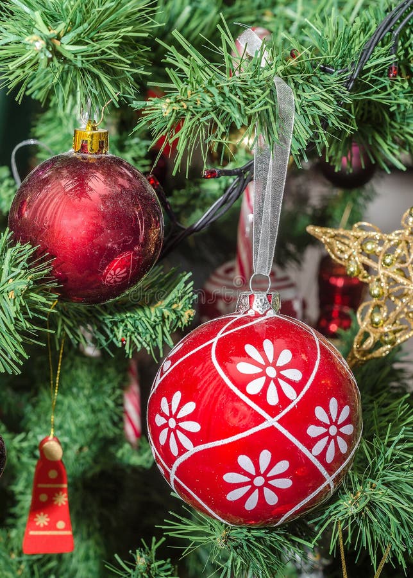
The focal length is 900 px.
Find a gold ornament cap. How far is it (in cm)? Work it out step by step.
Pixel: (91, 139)
Edge pixels: (73, 138), (108, 140)
Span in pixels = √((108 - 73)² + (140 - 138)²) = 35 px
Actual span ≈ 1.4 cm
Depth = focal length · actual span / span in pixels = 900 · 1.4 / 35 = 36.0 cm
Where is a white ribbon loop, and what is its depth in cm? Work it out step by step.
Pixel: (270, 169)
Edge pixels: (260, 40), (266, 275)
Span in pixels = √((266 - 260)² + (275 - 40)²) = 235 px
Actual span ≈ 9.4 cm
Depth = focal length · actual span / span in pixels = 900 · 9.4 / 235 = 36.0 cm
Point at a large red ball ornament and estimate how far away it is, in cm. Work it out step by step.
Pixel: (253, 417)
Edge pixels: (251, 525), (257, 293)
Span in pixels = √((257 - 251)² + (525 - 293)²) = 232 px
Actual span ≈ 8.8 cm
Depth = focal length · actual span / span in pixels = 900 · 8.8 / 232 = 34.1 cm
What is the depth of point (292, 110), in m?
0.34
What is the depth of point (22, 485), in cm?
52.9
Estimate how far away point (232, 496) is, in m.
0.34
